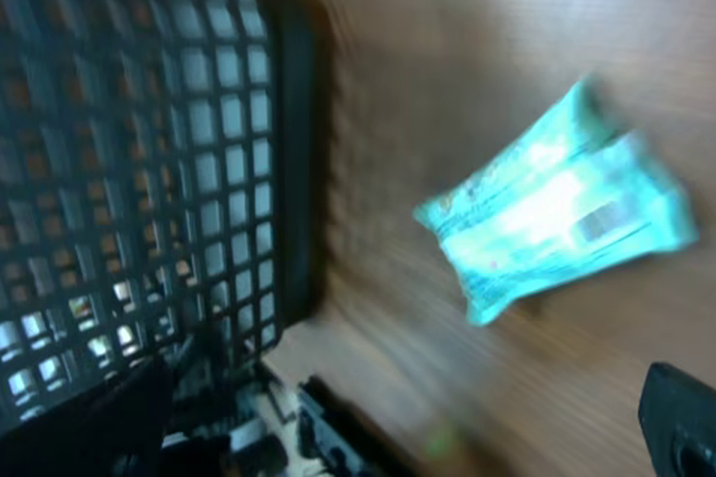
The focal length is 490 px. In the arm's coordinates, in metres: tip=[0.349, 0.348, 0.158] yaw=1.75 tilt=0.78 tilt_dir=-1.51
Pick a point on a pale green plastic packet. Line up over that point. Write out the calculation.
Pale green plastic packet: pixel (572, 206)
Where the gripper would land: (681, 194)
Offset right in the picture ≈ -0.038 m
Offset up in the picture ≈ -0.010 m
Picture right, in the arm's axes = (cos(yaw), sin(yaw)) = (cos(1.75), sin(1.75)) = (-0.178, 0.984)
Picture up, in the arm's axes = (-sin(yaw), cos(yaw)) = (-0.984, -0.178)
Move = offset right * picture right + offset up * picture up = -0.038 * (-0.178, 0.984) + (-0.010) * (-0.984, -0.178) = (0.017, -0.036) m
Goal = tip + move = (0.349, 0.348) + (0.017, -0.036) = (0.366, 0.312) m
Distance to move = sqrt(0.017^2 + (-0.036)^2) = 0.040 m
Lined up before moving (within 0.02 m)? 0.040 >= 0.02, so no
